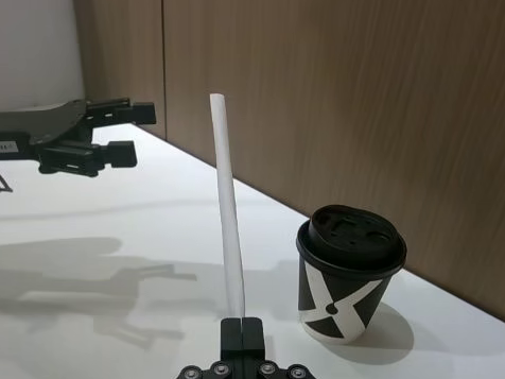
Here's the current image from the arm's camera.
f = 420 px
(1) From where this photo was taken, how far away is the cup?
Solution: about 12.7 in
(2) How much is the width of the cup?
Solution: about 3.2 in
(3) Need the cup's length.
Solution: about 4.8 in
